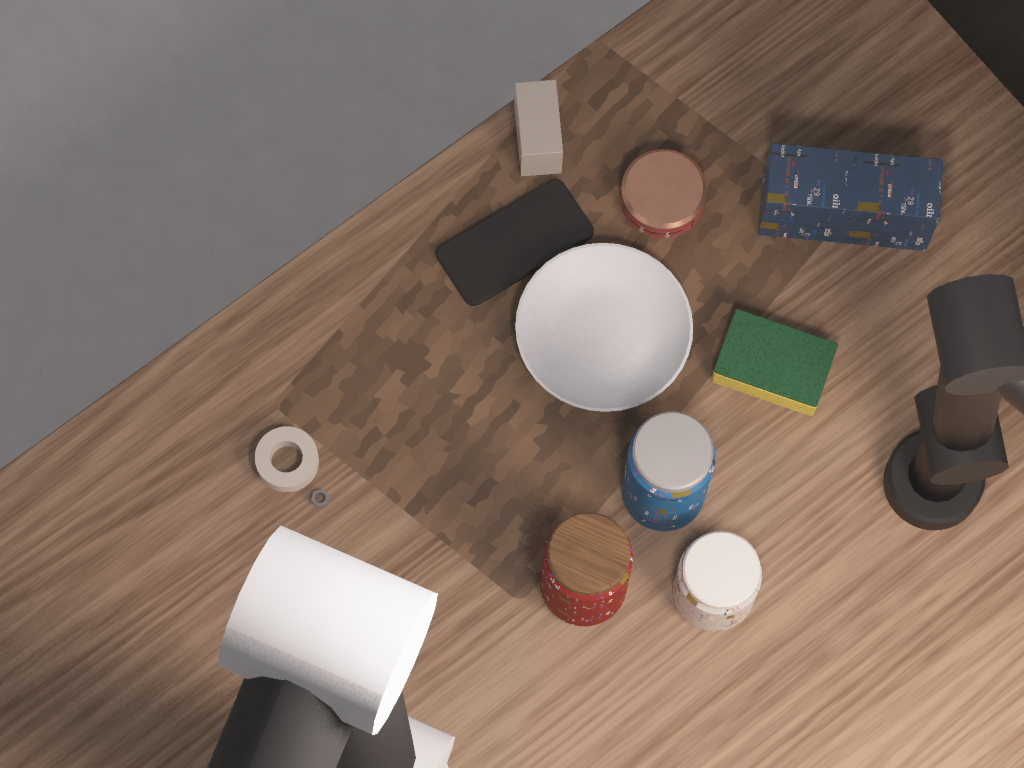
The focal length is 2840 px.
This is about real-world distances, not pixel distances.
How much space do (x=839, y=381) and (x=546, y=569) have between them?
385mm

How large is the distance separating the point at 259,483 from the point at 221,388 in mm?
105

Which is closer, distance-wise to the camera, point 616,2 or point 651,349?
point 651,349

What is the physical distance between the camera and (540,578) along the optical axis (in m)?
2.744

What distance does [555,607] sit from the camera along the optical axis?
2696 millimetres

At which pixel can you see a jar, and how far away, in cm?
(586, 569), 260.7 cm

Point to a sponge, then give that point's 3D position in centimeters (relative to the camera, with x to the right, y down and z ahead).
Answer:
(774, 362), at (25.6, -2.1, 277.2)

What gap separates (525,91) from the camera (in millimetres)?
2832

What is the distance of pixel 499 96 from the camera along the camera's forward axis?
3.896 metres

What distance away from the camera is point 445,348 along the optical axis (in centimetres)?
281.2

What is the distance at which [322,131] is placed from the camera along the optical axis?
152.67 inches

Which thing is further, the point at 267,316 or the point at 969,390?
the point at 267,316

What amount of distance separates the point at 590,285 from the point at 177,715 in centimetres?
58.7

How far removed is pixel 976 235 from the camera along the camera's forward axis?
9.362ft

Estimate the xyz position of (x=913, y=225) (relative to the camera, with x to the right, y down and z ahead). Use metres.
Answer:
(0.394, -0.155, 2.783)

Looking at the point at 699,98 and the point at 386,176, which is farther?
the point at 386,176

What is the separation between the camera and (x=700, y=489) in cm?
264.2

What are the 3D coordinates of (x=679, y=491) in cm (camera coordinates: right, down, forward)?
(15.5, 9.9, 262.5)

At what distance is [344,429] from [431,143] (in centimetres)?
115.2
